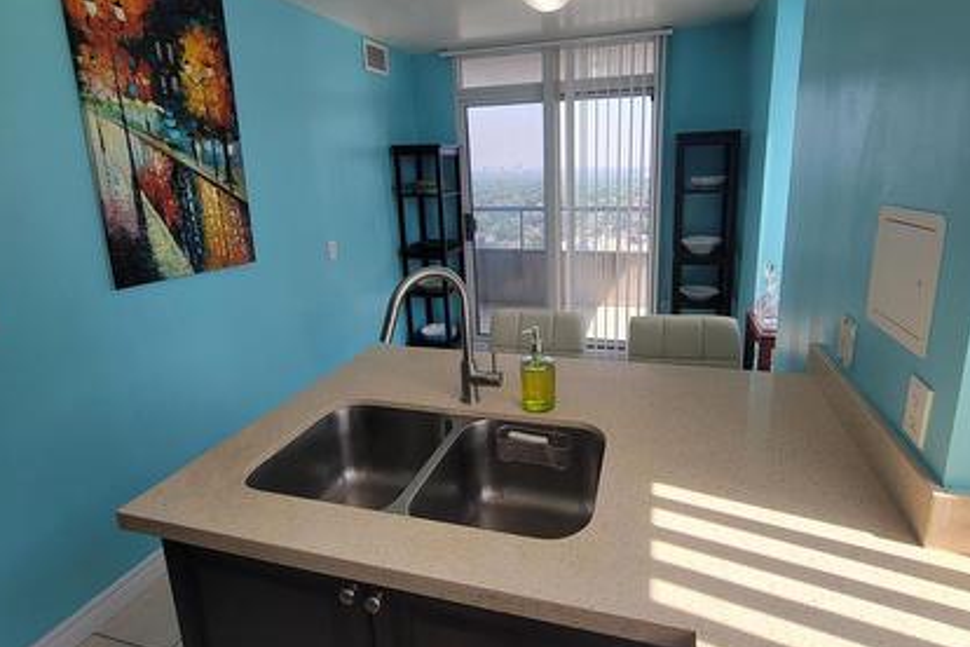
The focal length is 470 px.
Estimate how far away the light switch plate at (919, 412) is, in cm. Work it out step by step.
Endpoints: (922, 380), (911, 443)
Physical span ~ 11.2 cm
Span in pixels = sqrt((922 - 911)**2 + (443 - 380)**2) = 64 px
Depth = focal length * physical span / span in pixels = 470 * 11.2 / 64 = 82.2 cm
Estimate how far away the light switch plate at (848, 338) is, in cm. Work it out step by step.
Endpoints: (849, 315), (844, 368)
Physical span ~ 12.9 cm
Span in pixels = sqrt((849 - 844)**2 + (368 - 315)**2) = 53 px
Depth = focal length * physical span / span in pixels = 470 * 12.9 / 53 = 114.4 cm
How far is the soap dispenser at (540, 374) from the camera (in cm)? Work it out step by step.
Endpoints: (538, 326), (538, 413)
Physical span ~ 21.6 cm
Span in pixels = 413 - 326 = 87 px
Depth = focal length * physical span / span in pixels = 470 * 21.6 / 87 = 116.7 cm
